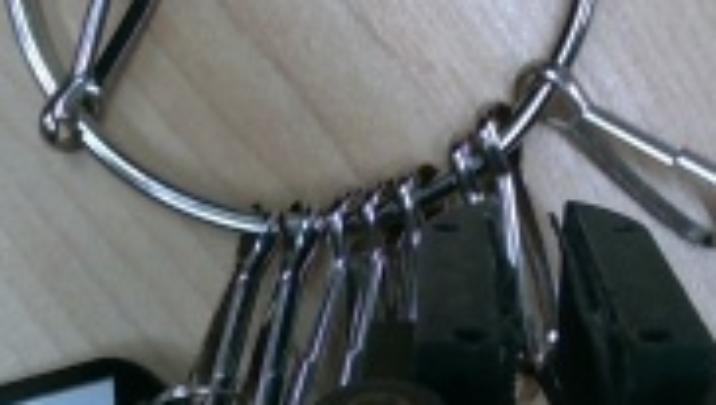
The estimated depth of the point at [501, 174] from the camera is 11.6cm.
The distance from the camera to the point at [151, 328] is 12.6cm.
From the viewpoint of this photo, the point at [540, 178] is 11.9cm away.
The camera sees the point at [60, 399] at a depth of 12.3cm.
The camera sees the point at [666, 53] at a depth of 11.8cm.
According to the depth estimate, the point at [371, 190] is 12.1cm from the camera.
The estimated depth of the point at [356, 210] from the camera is 12.2cm.
